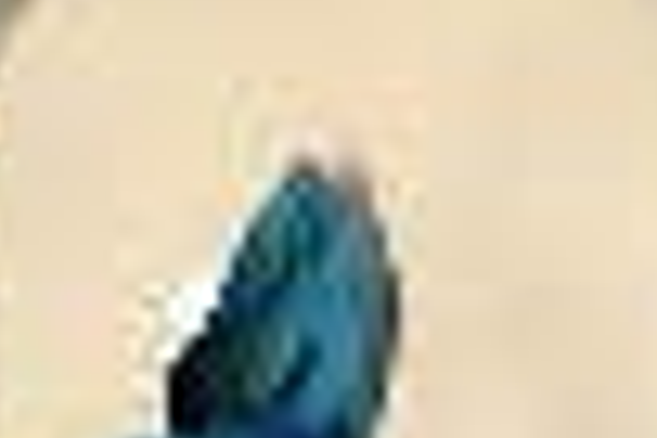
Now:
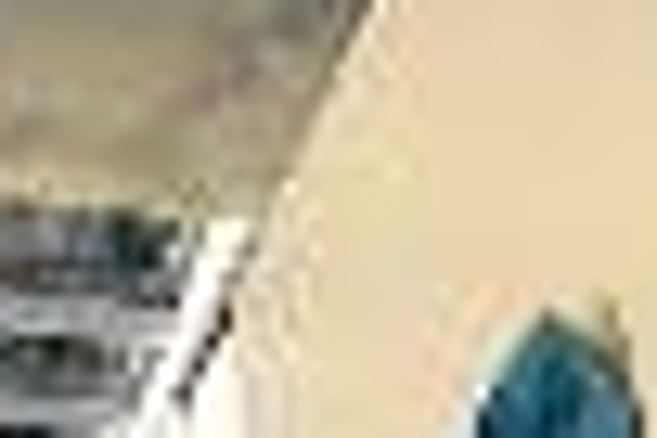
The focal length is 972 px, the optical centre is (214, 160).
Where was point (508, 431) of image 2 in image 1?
[260, 267]
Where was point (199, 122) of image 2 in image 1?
out of view
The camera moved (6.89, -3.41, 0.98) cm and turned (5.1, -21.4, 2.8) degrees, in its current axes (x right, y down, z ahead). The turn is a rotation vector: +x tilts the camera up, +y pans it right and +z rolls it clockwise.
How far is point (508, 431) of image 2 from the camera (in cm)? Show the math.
Match in image 1: (260, 267)
Lens distortion: too large to triangulate
Depth ≈ 47.5 cm
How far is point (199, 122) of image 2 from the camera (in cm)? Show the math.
Match in image 1: out of view, so can't triangulate
Depth ≈ 189.9 cm
